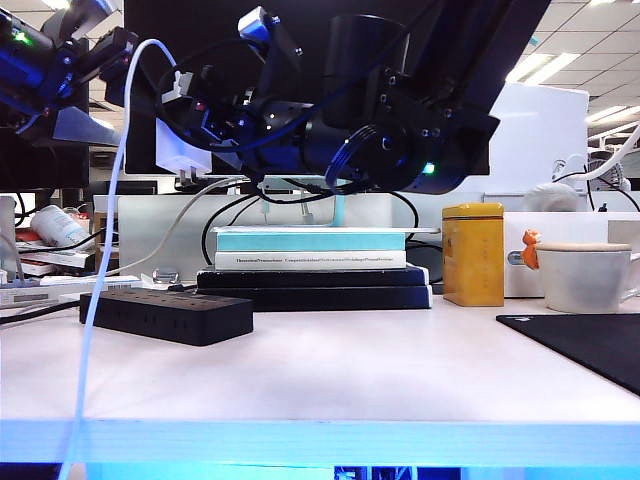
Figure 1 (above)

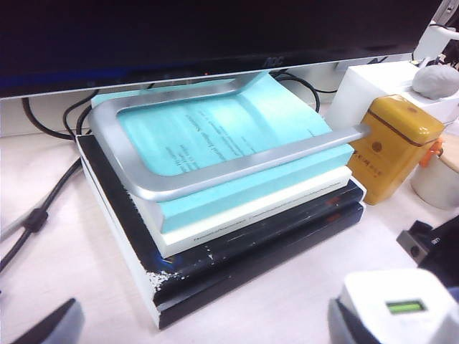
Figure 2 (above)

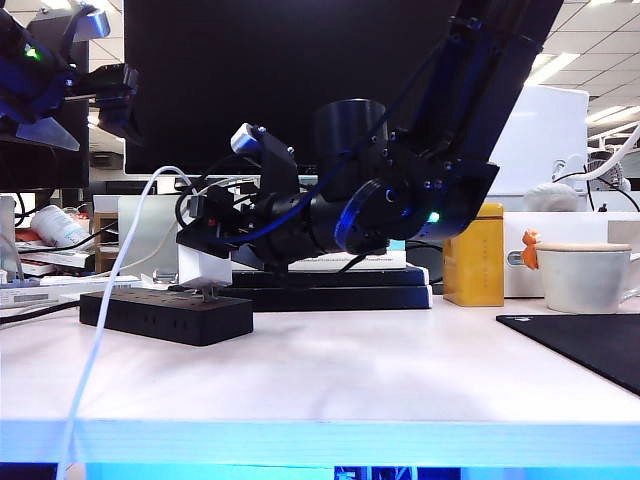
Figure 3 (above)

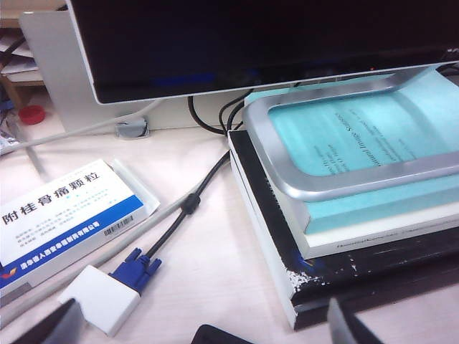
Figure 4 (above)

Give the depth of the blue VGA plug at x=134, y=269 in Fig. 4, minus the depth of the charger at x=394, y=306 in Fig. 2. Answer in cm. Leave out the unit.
20.7
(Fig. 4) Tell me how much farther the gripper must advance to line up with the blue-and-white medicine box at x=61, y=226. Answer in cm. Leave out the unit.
19.6
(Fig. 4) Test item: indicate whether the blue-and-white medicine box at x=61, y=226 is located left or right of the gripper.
left
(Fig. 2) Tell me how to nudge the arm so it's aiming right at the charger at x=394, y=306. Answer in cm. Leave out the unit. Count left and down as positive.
-5.8, +0.5
